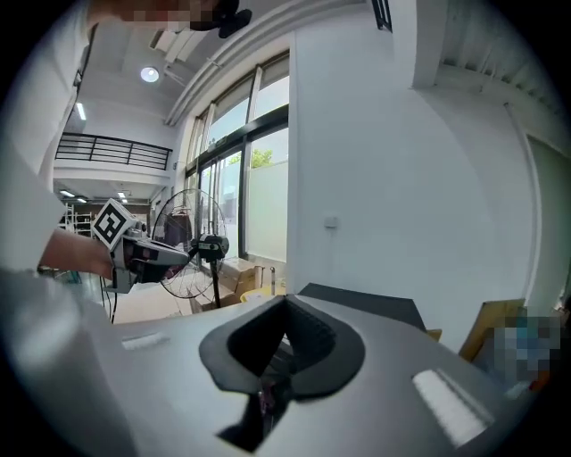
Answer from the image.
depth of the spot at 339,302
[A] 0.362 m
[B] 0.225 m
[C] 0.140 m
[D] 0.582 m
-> [D]
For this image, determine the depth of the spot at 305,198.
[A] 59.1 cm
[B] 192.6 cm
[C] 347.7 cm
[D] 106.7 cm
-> [D]
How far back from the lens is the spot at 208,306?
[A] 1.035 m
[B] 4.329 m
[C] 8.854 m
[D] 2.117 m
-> [A]
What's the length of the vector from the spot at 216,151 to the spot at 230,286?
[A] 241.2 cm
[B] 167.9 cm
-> [A]
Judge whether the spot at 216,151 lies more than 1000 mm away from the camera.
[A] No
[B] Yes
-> [B]
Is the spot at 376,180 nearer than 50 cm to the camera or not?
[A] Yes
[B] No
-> [B]
